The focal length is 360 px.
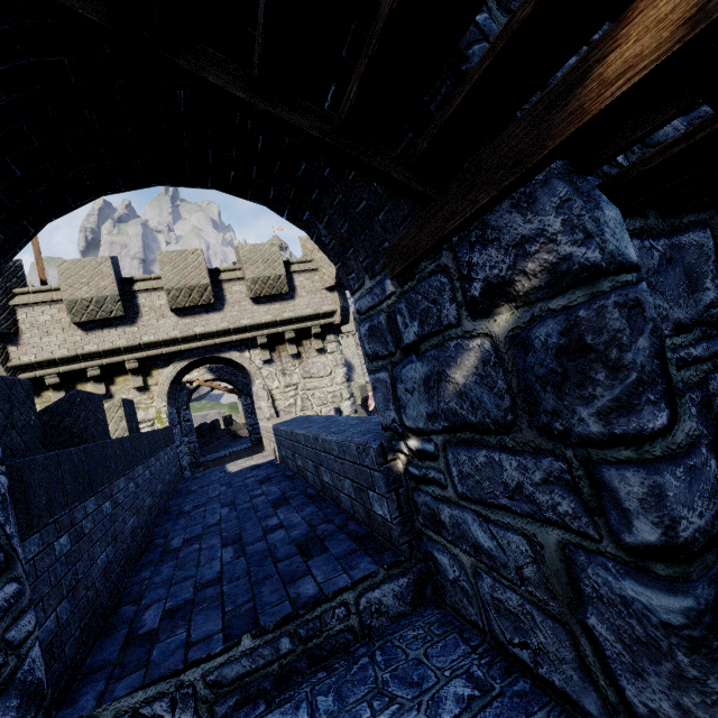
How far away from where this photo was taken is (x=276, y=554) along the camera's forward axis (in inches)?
156

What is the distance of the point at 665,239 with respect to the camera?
81.0 inches

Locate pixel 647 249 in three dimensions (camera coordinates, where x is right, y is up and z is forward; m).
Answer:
(1.59, 0.60, 1.98)

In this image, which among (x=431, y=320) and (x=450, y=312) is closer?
(x=450, y=312)

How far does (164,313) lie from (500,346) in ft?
39.1

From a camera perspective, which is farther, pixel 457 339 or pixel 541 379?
pixel 457 339

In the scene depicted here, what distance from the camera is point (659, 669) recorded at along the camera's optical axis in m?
1.47

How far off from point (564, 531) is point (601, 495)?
1.11 ft

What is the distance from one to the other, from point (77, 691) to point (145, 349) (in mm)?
10195

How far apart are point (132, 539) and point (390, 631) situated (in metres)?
3.92

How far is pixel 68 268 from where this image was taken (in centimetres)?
1026

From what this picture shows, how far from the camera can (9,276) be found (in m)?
10.2

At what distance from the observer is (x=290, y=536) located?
436cm

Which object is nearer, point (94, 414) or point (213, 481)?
point (94, 414)

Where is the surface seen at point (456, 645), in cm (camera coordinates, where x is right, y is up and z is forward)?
(73, -214, 268)

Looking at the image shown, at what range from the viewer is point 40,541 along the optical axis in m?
2.74

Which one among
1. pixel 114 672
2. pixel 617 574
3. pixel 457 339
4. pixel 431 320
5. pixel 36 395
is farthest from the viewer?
pixel 36 395

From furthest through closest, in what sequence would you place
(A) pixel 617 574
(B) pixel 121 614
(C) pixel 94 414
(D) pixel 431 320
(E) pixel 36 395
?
(E) pixel 36 395
(C) pixel 94 414
(B) pixel 121 614
(D) pixel 431 320
(A) pixel 617 574

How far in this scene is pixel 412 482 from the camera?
3143mm

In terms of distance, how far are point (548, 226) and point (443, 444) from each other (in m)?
1.58

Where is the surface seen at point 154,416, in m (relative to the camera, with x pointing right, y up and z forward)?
(-6.48, -1.83, 11.36)

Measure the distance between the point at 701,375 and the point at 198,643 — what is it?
384 centimetres

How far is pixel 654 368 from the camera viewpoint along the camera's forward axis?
4.80 ft
